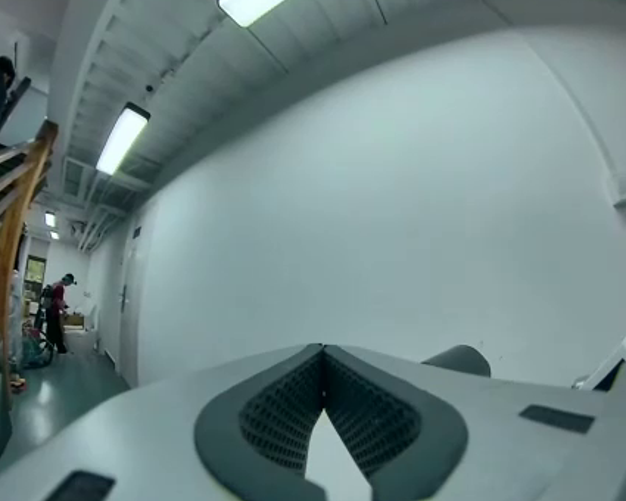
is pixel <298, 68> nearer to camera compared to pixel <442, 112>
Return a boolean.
False
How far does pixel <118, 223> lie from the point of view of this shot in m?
3.53m.
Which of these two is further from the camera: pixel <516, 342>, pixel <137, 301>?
Pixel <137, 301>.
